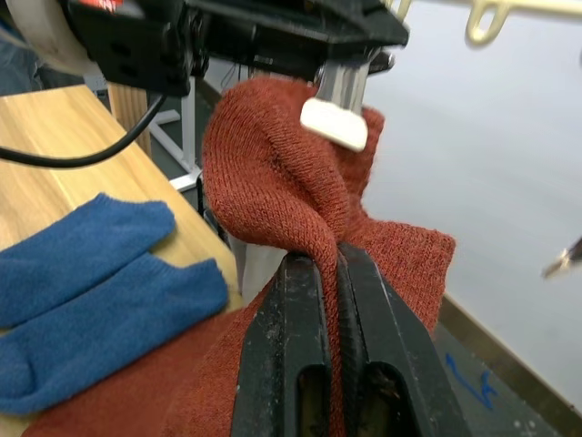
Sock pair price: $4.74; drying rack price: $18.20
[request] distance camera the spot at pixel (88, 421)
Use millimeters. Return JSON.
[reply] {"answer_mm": 219}
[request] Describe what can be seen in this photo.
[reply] A dark gripper holds a rust-red knitted fabric item, with another dark mechanical arm just above it. Two blue socks lie on a light wooden tabletop at the left. Behind them are a pale wall and a dark floor with a blue mark on it.
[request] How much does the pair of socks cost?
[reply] The pair of socks costs $4.74.
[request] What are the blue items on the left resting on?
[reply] They are resting on a light wooden tabletop.
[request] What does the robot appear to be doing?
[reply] Handling or hanging up socks
